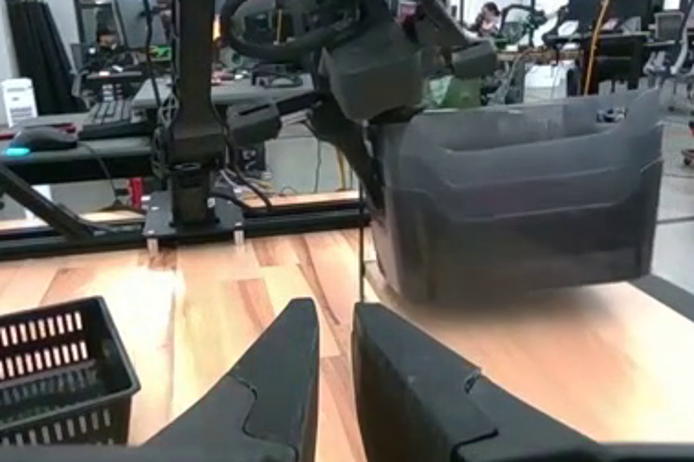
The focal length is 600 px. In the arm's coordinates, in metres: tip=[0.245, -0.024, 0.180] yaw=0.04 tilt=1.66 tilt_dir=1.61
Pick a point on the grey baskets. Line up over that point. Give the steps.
Grey baskets: pixel (520, 198)
Spot straight below the gripper: below the picture
Offset right in the picture ≈ 0.157 m
Offset up in the picture ≈ 0.317 m
Picture right, in the arm's axes = (cos(yaw), sin(yaw)) = (cos(0.04), sin(0.04)) = (0.999, 0.040)
Picture up, in the arm's axes = (-sin(yaw), cos(yaw)) = (-0.040, 0.999)
Move = offset right · picture right + offset up · picture up = 0.157 · (0.999, 0.040) + 0.317 · (-0.040, 0.999) = (0.144, 0.323) m
New position = tip + move = (0.245, -0.024) + (0.144, 0.323) = (0.389, 0.299) m
Distance to move = √(0.144² + 0.323²) = 0.354 m
Lined up before the move (within 0.02 m)? 0.354 ≥ 0.02, so no
